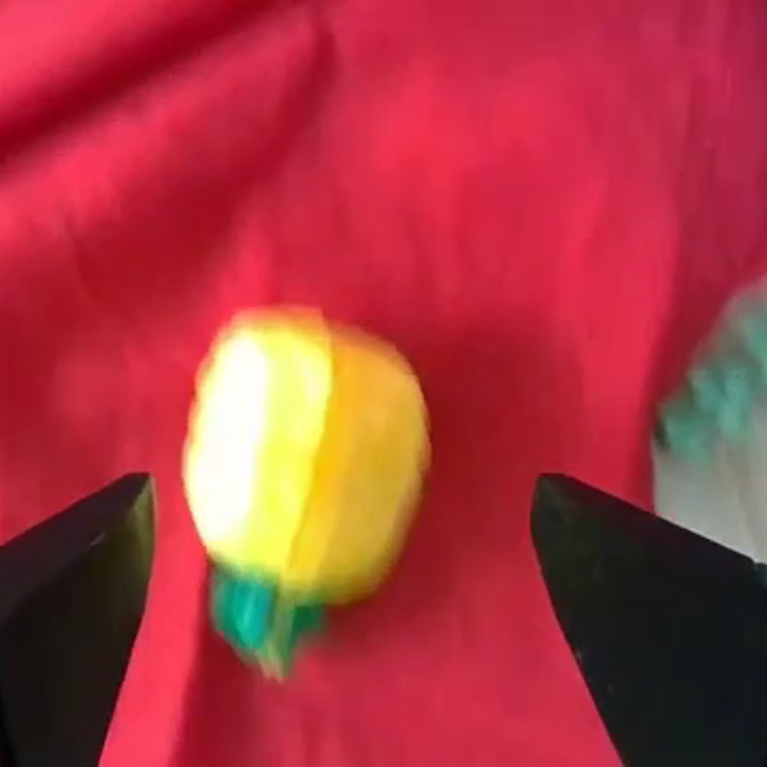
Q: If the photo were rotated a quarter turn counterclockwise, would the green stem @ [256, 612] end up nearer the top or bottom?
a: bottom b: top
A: a
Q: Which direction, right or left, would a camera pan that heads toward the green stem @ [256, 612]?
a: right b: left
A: b
